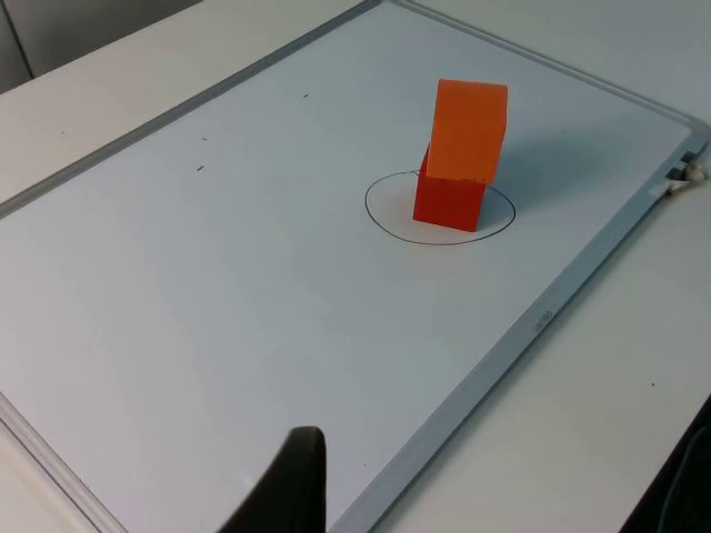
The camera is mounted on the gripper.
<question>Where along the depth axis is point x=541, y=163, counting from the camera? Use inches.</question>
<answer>23.1 inches.</answer>
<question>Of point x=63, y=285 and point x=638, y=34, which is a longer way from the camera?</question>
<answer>Point x=638, y=34.</answer>
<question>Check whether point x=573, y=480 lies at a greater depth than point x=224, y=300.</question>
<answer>No.</answer>
